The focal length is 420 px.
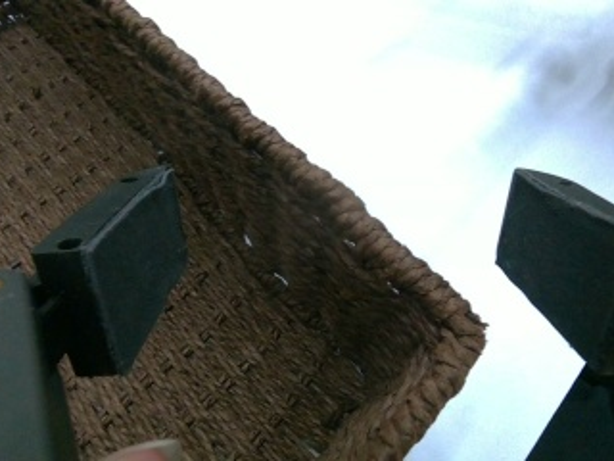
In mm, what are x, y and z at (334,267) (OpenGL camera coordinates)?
(10, -13, -142)

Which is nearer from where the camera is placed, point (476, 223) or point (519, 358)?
point (519, 358)

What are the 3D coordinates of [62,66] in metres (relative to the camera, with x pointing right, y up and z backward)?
(-0.169, 0.113, -0.290)

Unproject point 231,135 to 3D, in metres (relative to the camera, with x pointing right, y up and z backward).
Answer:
(-0.025, 0.032, -0.139)

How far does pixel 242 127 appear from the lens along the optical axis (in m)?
0.128

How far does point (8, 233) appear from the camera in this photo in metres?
0.234

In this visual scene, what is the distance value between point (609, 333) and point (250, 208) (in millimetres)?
133

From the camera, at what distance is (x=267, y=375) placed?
7.94 inches

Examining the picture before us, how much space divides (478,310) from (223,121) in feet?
0.559

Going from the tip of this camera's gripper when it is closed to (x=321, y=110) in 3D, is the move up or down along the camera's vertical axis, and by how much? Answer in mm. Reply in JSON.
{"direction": "up", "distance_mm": 79}

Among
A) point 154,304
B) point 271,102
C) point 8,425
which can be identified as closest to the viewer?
point 8,425

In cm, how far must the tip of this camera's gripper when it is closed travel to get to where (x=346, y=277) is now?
3.6

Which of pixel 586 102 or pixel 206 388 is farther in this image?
pixel 586 102

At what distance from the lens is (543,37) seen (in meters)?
0.336

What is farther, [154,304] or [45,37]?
[45,37]

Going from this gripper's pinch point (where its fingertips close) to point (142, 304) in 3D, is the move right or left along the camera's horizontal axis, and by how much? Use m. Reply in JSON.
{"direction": "left", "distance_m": 0.041}

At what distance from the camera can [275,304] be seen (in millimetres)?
219

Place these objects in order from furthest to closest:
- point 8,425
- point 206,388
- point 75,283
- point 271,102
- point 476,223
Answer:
1. point 271,102
2. point 476,223
3. point 206,388
4. point 75,283
5. point 8,425

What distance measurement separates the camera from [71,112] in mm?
274

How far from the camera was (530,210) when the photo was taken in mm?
90

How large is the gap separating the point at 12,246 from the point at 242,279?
0.127 metres

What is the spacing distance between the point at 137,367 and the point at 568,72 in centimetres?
36.4

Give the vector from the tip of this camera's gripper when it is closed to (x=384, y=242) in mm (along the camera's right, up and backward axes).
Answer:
(13, -8, -2)

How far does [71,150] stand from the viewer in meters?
0.260

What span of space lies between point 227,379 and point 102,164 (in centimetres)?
15.1

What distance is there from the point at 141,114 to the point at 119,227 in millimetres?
181

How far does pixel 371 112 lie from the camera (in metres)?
0.290
